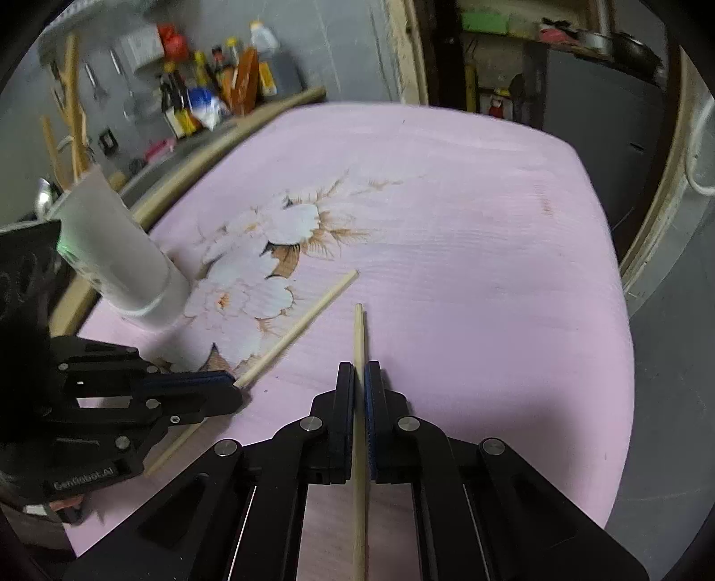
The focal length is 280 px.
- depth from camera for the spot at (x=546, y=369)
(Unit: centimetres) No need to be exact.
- 10 centimetres
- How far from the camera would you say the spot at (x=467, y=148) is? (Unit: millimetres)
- 230 millimetres
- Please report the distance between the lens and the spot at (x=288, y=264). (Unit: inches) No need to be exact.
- 7 inches
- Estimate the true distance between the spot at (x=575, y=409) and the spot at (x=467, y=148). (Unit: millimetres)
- 247 millimetres
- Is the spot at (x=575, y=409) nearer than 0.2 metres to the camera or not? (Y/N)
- Y
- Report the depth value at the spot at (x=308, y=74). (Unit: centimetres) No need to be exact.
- 54 centimetres
